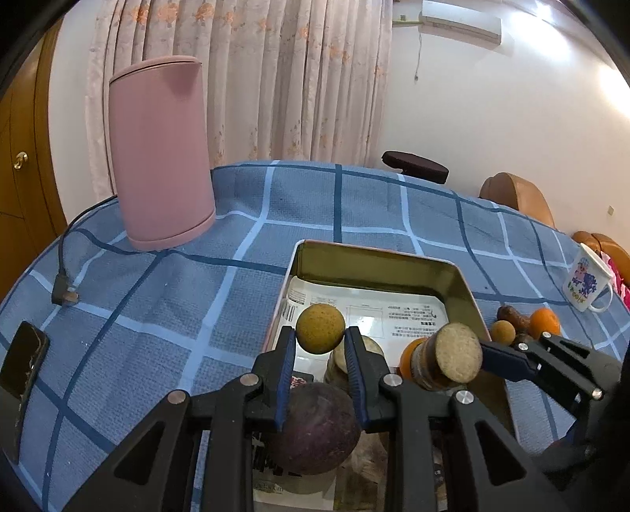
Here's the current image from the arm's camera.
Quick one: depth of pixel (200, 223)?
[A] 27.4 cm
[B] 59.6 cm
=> [A] 27.4 cm
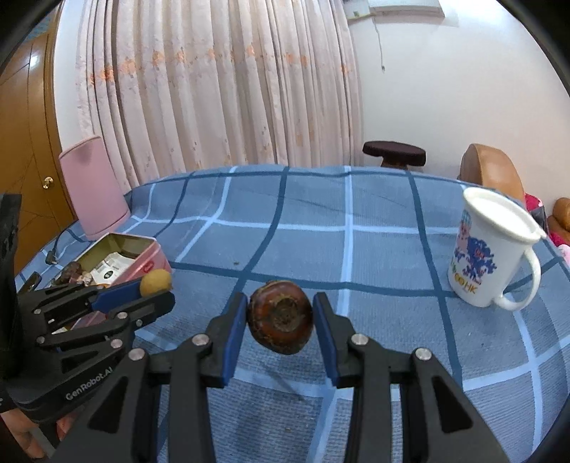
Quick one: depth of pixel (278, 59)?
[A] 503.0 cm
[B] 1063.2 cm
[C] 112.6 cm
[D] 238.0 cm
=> [C] 112.6 cm
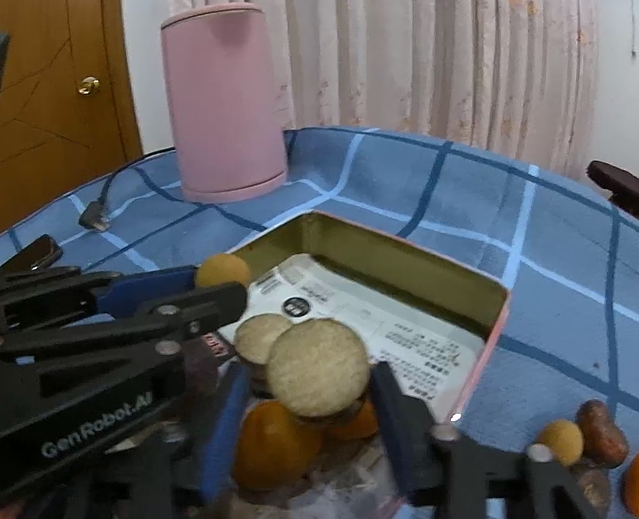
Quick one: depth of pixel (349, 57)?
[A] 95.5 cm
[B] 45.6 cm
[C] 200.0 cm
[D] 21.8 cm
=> [A] 95.5 cm
